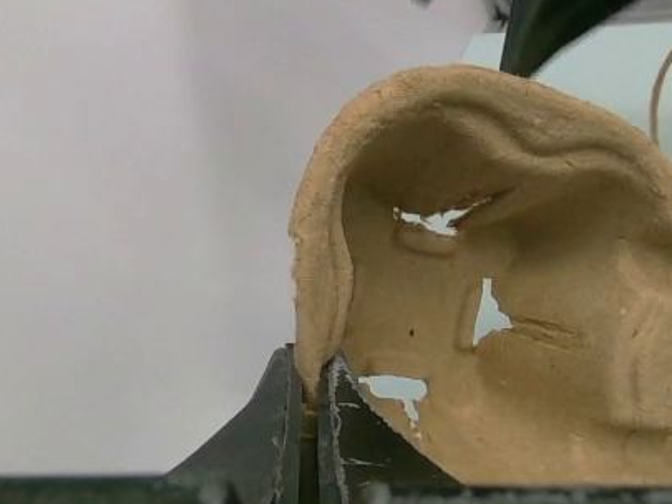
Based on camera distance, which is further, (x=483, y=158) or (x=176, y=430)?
(x=176, y=430)

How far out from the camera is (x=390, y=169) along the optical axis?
15.3 centimetres

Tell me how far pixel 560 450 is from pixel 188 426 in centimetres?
65.4

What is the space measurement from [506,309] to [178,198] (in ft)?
1.859

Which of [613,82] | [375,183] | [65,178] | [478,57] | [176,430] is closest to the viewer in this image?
[375,183]

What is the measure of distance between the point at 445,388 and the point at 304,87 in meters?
0.672

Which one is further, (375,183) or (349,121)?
(375,183)

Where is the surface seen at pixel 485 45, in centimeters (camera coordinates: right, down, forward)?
(23.2, -32.2, 102.5)

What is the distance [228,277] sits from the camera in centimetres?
76.4

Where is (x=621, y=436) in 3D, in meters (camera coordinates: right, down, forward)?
(0.073, 0.047, 0.164)

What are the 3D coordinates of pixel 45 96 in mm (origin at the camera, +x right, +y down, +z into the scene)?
(-262, -141, 582)

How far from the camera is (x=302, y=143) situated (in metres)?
0.816

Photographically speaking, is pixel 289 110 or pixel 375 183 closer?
pixel 375 183

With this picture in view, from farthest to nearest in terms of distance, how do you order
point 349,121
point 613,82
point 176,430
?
point 613,82 > point 176,430 > point 349,121

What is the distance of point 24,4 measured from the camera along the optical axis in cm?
55.8

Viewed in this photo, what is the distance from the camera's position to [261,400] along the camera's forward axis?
109mm

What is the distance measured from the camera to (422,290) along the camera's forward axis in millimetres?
179

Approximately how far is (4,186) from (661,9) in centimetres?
86.1

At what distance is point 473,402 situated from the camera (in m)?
0.179

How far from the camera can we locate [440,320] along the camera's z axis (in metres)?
0.181

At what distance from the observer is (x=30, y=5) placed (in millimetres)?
562

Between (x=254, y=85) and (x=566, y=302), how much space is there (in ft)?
2.075

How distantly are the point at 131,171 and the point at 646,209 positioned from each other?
0.577 meters
